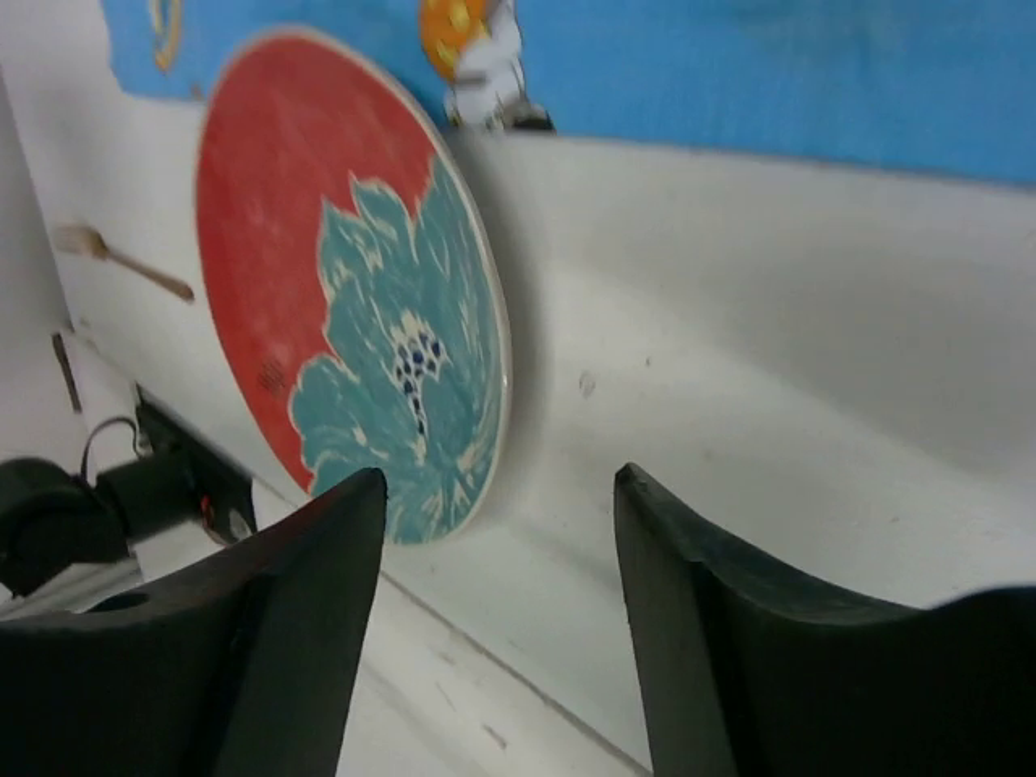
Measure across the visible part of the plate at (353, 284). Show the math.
True size ≈ 20.1 cm
Opposite edges: (274, 31), (429, 540)
Size in the image = √((429 − 274)² + (540 − 31)²) = 532 px
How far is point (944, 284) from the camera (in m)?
0.139
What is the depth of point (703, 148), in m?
0.165
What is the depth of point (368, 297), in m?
0.266
